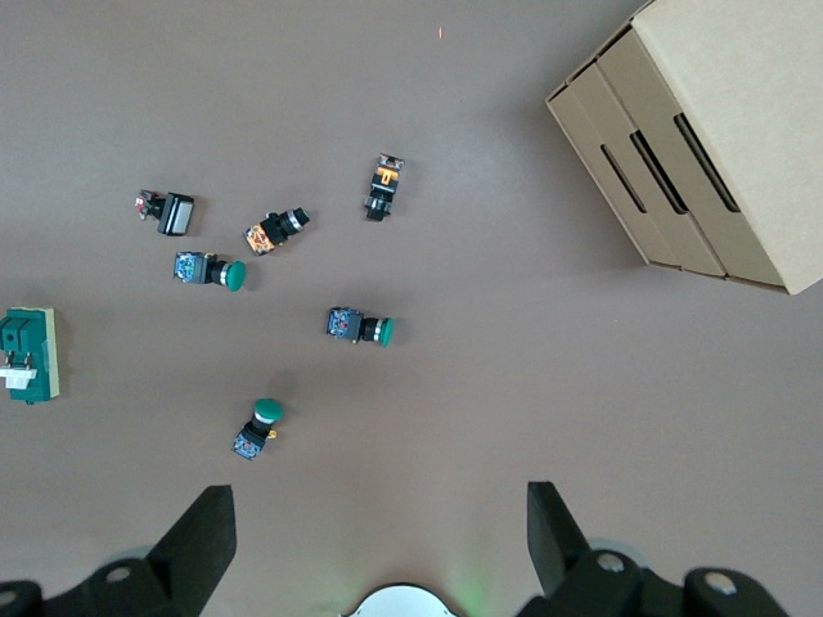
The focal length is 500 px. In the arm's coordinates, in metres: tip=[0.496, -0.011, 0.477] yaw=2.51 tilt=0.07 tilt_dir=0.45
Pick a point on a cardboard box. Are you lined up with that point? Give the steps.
Cardboard box: pixel (714, 129)
Spot straight below the gripper: (414, 291)
Gap right in the picture ≈ 0.226 m
Gap up in the picture ≈ 0.153 m
Picture right, in the arm's axes = (cos(yaw), sin(yaw)) = (cos(2.51), sin(2.51)) = (-0.807, 0.590)
Picture up, in the arm's axes = (-sin(yaw), cos(yaw)) = (-0.590, -0.807)
Move = gap right × picture right + gap up × picture up = 0.226 × (-0.807, 0.590) + 0.153 × (-0.590, -0.807) = (-0.273, 0.010) m
Target = tip + move = (0.496, -0.011) + (-0.273, 0.010) = (0.223, -0.001) m
Length of the move = √((-0.273)² + 0.010²) = 0.273 m
Lined up (within 0.02 m)? 0.273 ≥ 0.02, so no
